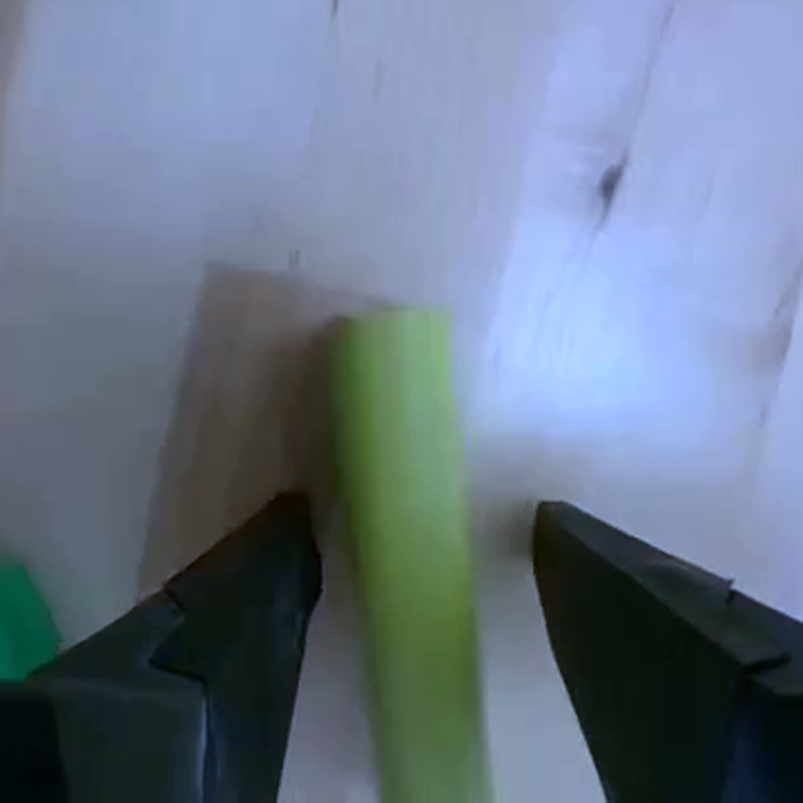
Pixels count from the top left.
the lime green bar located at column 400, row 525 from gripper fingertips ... 0.7 inches.
